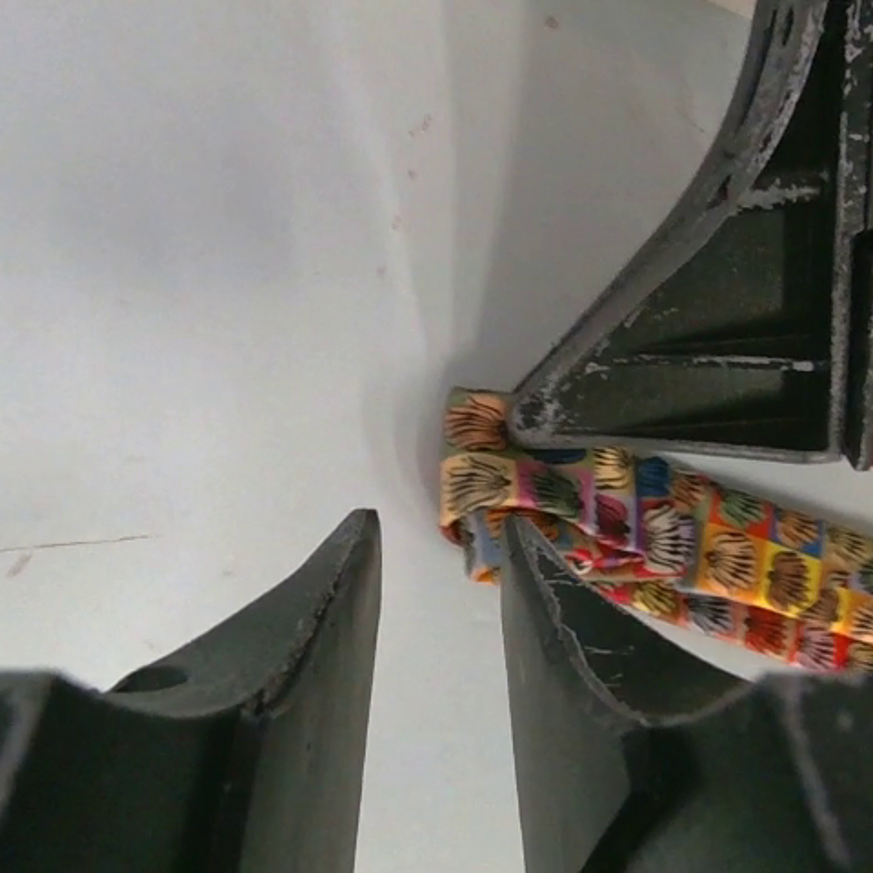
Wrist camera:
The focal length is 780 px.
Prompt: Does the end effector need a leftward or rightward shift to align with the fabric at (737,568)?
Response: right

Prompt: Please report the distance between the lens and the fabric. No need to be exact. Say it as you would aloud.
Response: nine inches

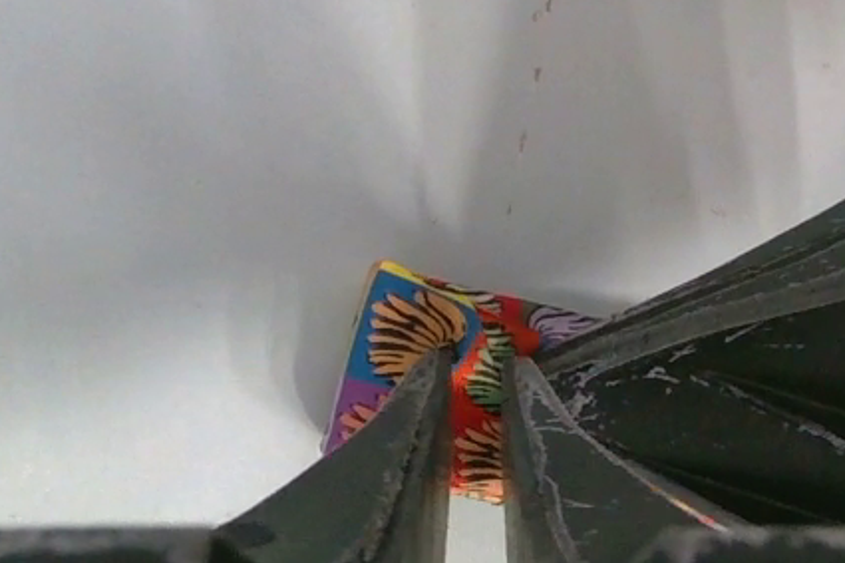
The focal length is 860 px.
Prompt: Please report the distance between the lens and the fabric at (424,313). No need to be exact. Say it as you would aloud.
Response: six inches

